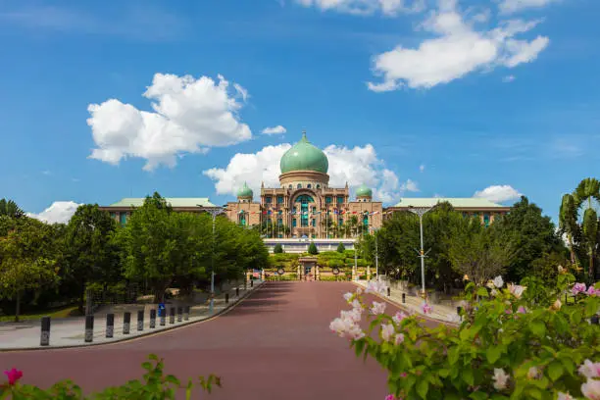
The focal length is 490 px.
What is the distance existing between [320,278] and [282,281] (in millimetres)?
6806

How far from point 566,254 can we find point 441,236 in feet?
34.5

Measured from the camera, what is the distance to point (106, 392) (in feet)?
12.5

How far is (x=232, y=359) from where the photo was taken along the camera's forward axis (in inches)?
595

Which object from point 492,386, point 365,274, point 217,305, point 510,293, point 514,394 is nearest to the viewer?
point 514,394

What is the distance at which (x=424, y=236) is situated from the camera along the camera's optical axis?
41.7m

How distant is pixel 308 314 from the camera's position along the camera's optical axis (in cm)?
2895

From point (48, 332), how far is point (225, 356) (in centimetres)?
754

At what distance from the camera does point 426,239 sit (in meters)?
41.5

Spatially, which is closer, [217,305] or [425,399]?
[425,399]

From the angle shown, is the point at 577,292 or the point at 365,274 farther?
the point at 365,274

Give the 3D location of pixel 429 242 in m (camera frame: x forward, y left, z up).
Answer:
(41.47, -11.02, -3.62)

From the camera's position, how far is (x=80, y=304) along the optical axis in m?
36.9

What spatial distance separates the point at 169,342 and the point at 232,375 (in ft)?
22.9

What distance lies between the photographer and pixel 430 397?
4172mm

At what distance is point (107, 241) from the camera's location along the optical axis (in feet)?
123

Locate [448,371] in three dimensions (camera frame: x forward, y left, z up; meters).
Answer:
(4.01, -1.22, -1.40)

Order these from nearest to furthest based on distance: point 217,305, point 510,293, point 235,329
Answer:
point 510,293, point 235,329, point 217,305

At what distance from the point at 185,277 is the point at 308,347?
22.3 meters

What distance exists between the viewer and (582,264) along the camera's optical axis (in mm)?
37656

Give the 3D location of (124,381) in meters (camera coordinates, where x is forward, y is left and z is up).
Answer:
(11.88, 4.28, -4.42)

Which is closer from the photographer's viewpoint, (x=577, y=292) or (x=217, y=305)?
(x=577, y=292)

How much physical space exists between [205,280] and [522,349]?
46.9m
